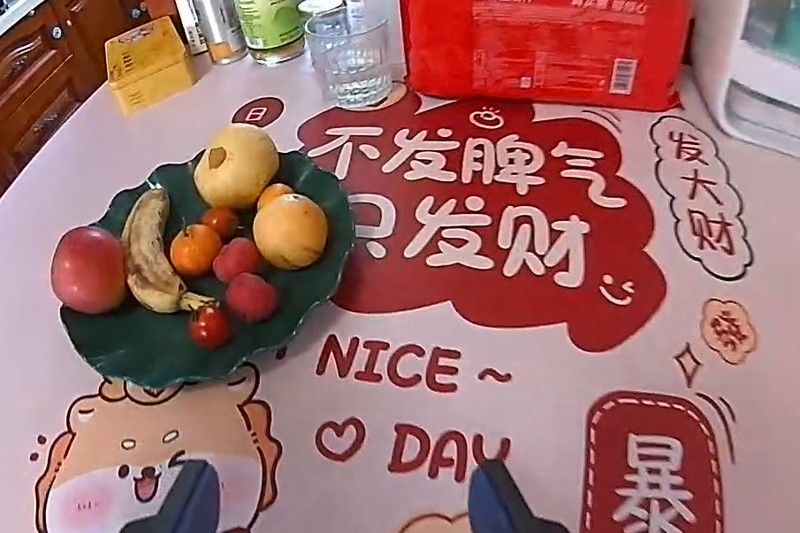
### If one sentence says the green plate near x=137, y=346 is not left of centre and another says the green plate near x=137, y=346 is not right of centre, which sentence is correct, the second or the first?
the second

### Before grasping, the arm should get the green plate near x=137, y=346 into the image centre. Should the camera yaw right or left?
left

